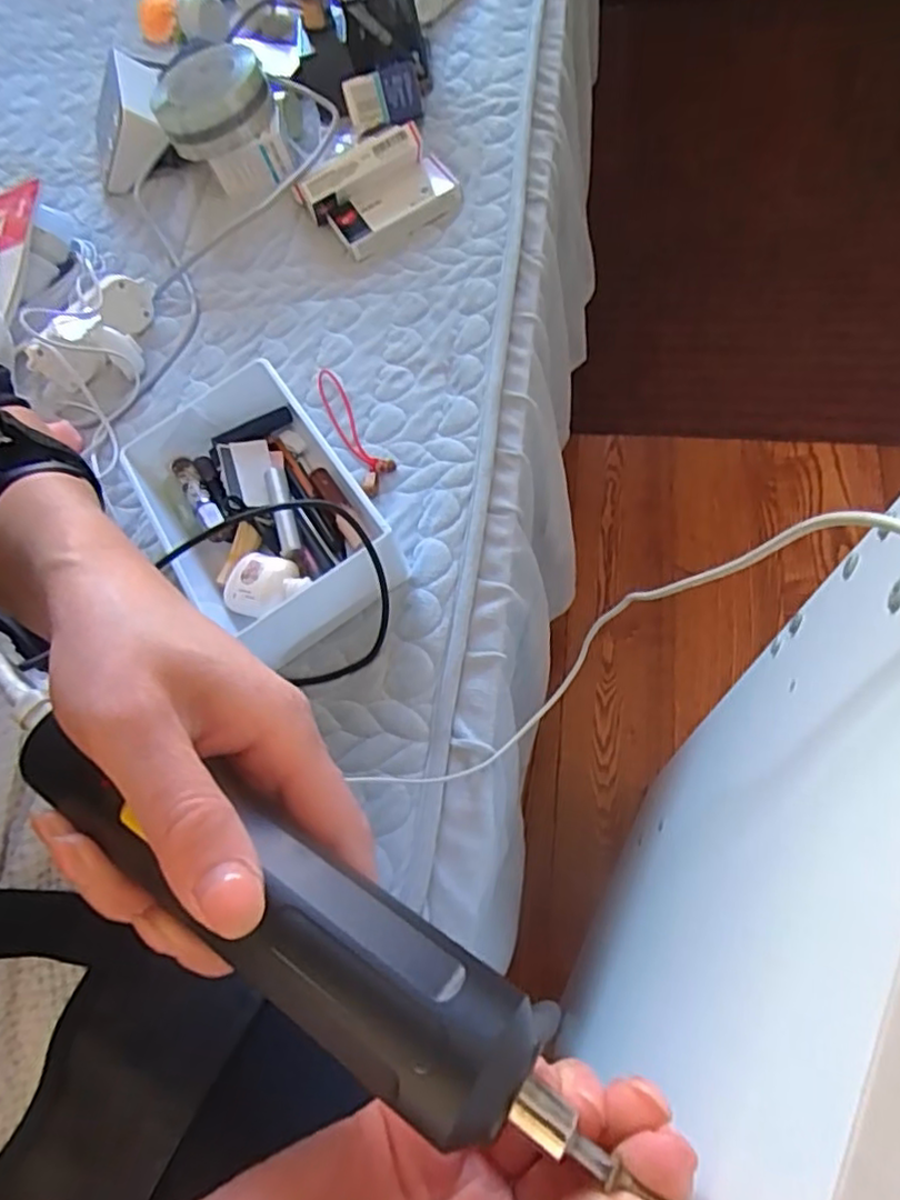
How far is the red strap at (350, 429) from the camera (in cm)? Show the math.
Endpoints: (320, 370), (379, 490)
Physical size ≈ 11.6 cm
Size in the image = √((379 - 320)² + (490 - 370)²) = 134 px
Focal length ≈ 690 px
Distance from the camera = focal length × physical size / size in the image = 690 × 11.6 / 134 = 59.7 cm
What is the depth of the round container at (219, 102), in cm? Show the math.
Endpoints: (160, 126), (265, 73)
Physical size ≈ 12.8 cm
Size in the image = √((265 - 160)² + (126 - 73)²) = 118 px
Distance from the camera = focal length × physical size / size in the image = 690 × 12.8 / 118 = 74.8 cm
